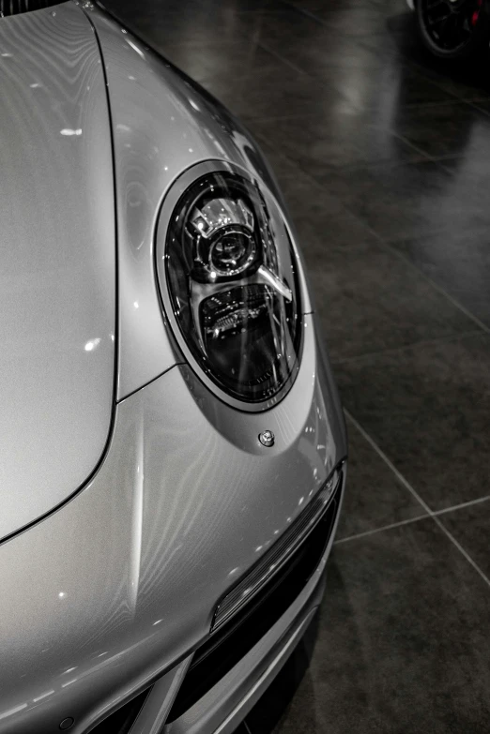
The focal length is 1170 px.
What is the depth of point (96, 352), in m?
1.288
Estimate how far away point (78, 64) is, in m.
1.566
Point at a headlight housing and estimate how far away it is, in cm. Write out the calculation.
Position in the image: (234, 286)
Endpoints: (209, 172), (258, 408)
Size in the image = √((258 − 209)² + (408 − 172)²) = 241 px
Physical size ≈ 29.0 cm
Distance = focal length × physical size / size in the image = 1170 × 29.0 / 241 = 140.8 cm
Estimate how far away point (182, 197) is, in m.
1.421
